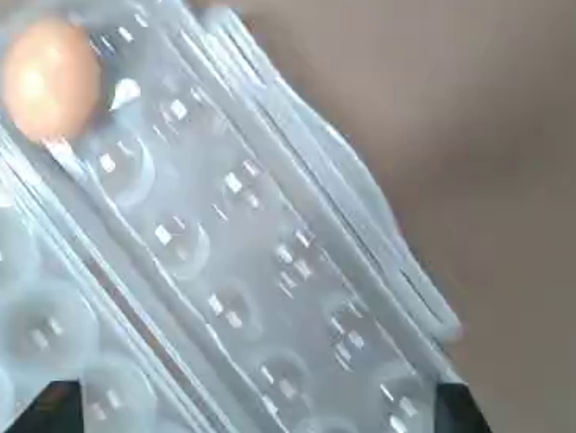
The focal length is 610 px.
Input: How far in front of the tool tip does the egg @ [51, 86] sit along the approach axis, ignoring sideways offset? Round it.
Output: roughly 13 centimetres
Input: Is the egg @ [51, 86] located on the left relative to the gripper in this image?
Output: yes
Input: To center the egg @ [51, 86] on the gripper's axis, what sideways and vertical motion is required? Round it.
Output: left: 10 centimetres and up: 8 centimetres
